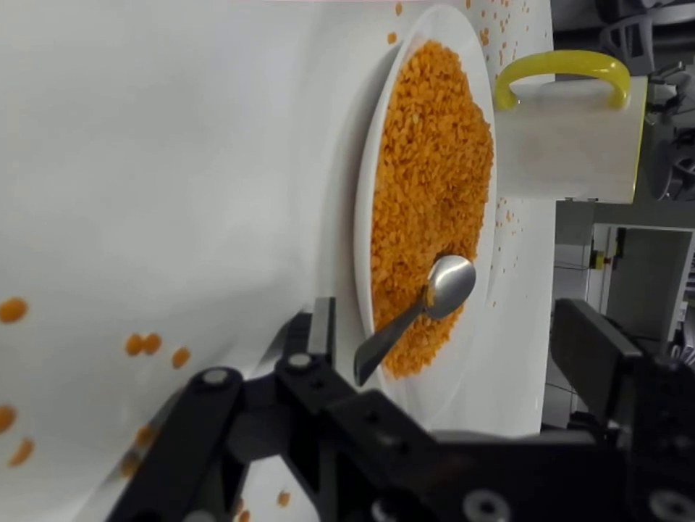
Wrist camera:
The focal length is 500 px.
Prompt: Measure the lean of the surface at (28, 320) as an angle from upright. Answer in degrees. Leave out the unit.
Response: 90

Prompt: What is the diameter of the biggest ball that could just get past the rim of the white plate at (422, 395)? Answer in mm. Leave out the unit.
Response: 177

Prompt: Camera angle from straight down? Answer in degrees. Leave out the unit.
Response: 62

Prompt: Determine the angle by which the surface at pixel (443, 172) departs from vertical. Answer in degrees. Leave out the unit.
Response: 63

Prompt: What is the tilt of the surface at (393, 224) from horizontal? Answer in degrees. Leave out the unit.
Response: 11

